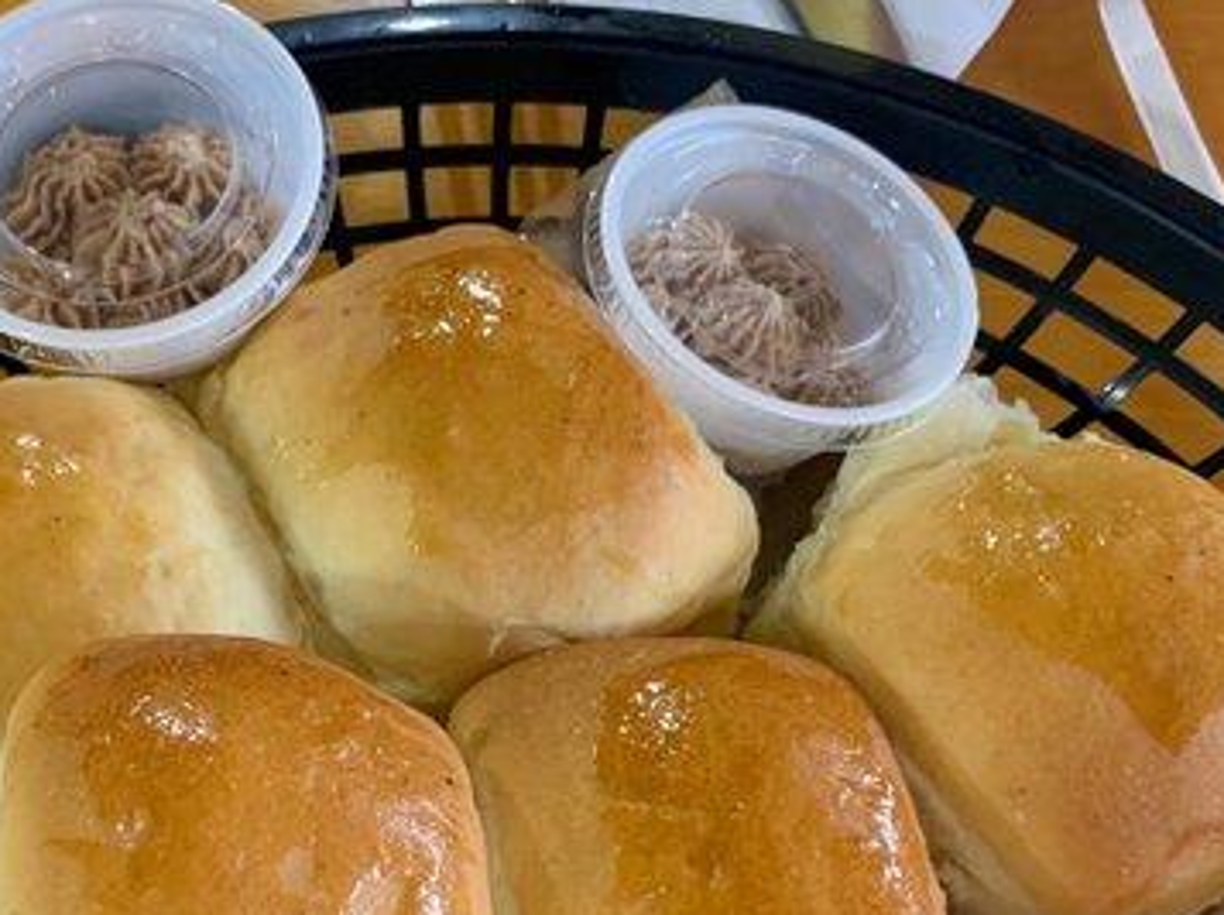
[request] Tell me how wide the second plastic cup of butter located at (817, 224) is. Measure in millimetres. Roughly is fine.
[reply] 62 mm
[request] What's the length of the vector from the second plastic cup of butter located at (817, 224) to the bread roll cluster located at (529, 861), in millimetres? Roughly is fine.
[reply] 126 mm
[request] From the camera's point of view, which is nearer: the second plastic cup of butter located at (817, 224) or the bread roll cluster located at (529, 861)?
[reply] The bread roll cluster
